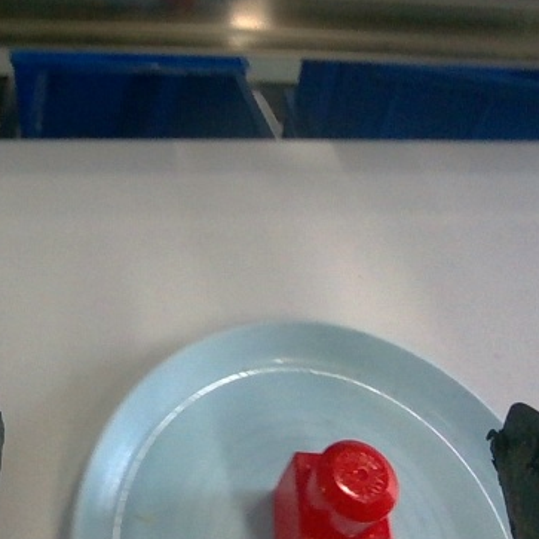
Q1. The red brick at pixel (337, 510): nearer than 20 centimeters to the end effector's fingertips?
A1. yes

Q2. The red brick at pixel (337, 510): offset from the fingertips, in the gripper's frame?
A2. right by 3.3 centimeters, down by 7.9 centimeters, forward by 4.4 centimeters

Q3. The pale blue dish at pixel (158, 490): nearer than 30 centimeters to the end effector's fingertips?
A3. yes

